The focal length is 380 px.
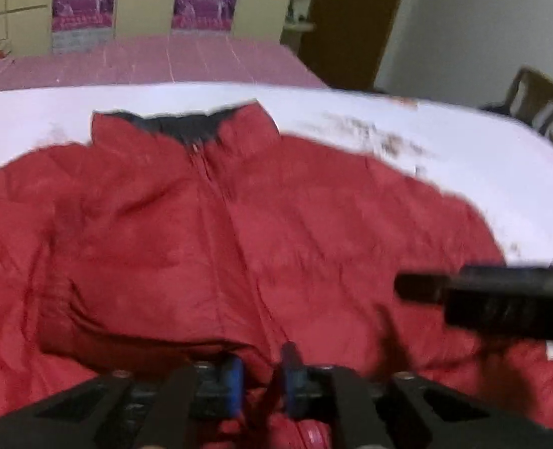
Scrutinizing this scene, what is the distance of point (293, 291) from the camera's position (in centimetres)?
19.7

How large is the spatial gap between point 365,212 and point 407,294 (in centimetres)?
9.7

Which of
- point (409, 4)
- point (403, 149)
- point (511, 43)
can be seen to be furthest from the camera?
point (409, 4)

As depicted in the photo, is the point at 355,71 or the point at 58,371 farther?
the point at 355,71

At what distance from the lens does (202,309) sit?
137 mm

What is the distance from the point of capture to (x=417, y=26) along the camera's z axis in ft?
9.04

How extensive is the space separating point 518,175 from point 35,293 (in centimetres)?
62.1

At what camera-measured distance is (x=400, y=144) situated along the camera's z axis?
1.490 ft

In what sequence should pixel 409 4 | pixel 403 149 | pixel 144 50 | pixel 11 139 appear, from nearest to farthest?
pixel 11 139 → pixel 403 149 → pixel 144 50 → pixel 409 4

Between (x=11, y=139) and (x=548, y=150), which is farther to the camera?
(x=548, y=150)

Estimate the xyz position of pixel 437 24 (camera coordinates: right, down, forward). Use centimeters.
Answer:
(131.2, -166.6, 253.9)

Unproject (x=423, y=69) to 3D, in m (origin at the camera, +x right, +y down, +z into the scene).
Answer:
(1.230, -1.321, 2.776)

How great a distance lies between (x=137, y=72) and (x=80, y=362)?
4.248 feet

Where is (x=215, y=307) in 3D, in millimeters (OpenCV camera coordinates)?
(-23, 31, 139)

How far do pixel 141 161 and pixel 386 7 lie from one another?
10.753 feet

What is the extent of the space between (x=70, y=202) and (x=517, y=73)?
2.59 meters

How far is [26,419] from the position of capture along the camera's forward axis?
0.189 feet

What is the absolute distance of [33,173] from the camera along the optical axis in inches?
9.02

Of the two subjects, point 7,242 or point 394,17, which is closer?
point 7,242

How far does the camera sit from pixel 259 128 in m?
0.34

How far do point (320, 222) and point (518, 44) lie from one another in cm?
260.2

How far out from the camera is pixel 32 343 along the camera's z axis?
0.14m

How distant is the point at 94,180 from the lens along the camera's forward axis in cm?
23.3
